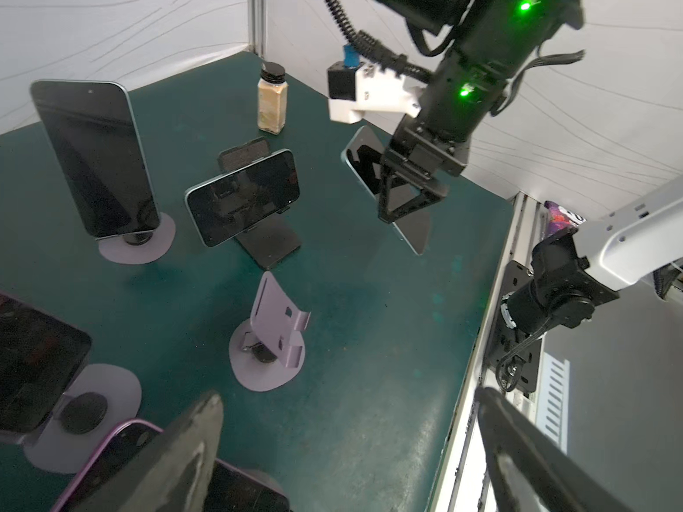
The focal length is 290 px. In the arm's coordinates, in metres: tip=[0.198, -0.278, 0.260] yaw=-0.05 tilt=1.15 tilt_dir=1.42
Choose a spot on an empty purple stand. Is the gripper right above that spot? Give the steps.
Empty purple stand: at (271, 314)
Where the gripper would land: (287, 464)
Error right in the image ≈ -0.033 m
Error up in the image ≈ 0.103 m
Image right, in the arm's axes = (cos(yaw), sin(yaw)) = (cos(-0.05), sin(-0.05)) = (0.999, -0.050)
Image up, in the arm's axes = (-sin(yaw), cos(yaw)) = (0.050, 0.999)
Move = error right × image right + error up × image up = -0.033 × (0.999, -0.050) + 0.103 × (0.050, 0.999) = (-0.028, 0.105) m
Target = tip + move = (0.198, -0.278) + (-0.028, 0.105) = (0.170, -0.173) m
Length of the move = √((-0.028)² + 0.105²) = 0.109 m
Lined up (within 0.02 m)? 0.109 ≥ 0.02, so no
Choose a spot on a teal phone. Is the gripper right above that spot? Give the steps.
Teal phone: at (417, 236)
Where the gripper would land: (287, 464)
Error right in the image ≈ 0.119 m
Error up in the image ≈ 0.200 m
Image right, in the arm's axes = (cos(yaw), sin(yaw)) = (cos(-0.05), sin(-0.05)) = (0.999, -0.050)
Image up, in the arm's axes = (-sin(yaw), cos(yaw)) = (0.050, 0.999)
Move = error right × image right + error up × image up = 0.119 × (0.999, -0.050) + 0.200 × (0.050, 0.999) = (0.129, 0.194) m
Target = tip + move = (0.198, -0.278) + (0.129, 0.194) = (0.327, -0.084) m
Length of the move = √(0.129² + 0.194²) = 0.233 m
Lined up (within 0.02 m)? 0.233 ≥ 0.02, so no
